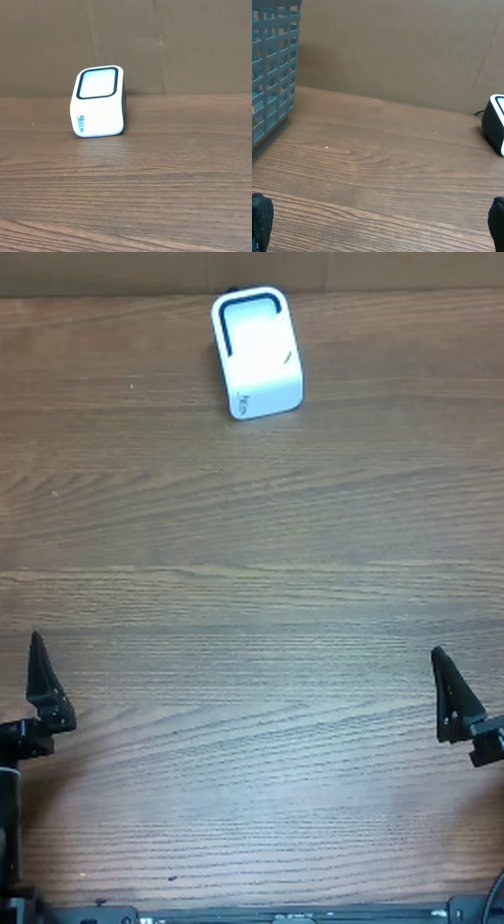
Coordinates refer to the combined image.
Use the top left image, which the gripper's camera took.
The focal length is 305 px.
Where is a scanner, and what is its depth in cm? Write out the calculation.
Position in the image: (98, 103)
Edge pixels: (70, 101), (123, 101)
Span in pixels = 123 - 70 = 53 px
Actual span ≈ 9.3 cm
Depth = focal length × actual span / span in pixels = 305 × 9.3 / 53 = 53.5 cm
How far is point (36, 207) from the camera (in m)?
0.386
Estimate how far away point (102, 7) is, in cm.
61.2
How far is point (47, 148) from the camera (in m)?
0.516
